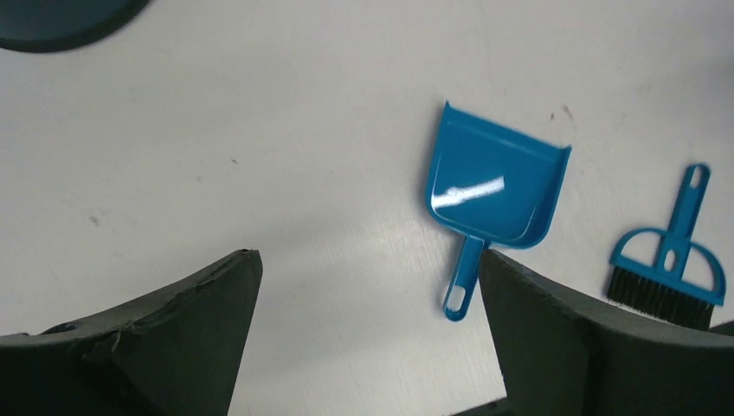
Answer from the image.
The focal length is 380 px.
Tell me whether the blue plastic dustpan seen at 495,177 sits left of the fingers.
Nope.

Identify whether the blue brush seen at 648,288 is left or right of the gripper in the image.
Right.

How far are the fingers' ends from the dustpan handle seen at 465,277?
0.21 m.

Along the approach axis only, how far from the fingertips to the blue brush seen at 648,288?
0.08 m.

